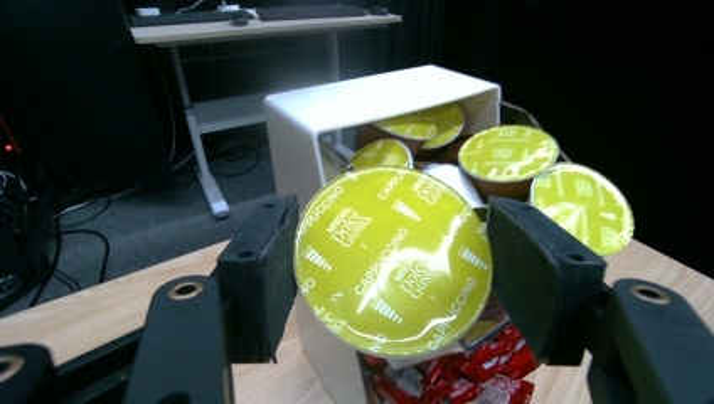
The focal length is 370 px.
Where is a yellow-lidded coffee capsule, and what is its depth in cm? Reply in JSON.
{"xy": [394, 273], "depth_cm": 8.1}
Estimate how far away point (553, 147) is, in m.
0.20
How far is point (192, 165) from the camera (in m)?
1.84
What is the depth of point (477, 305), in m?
0.08
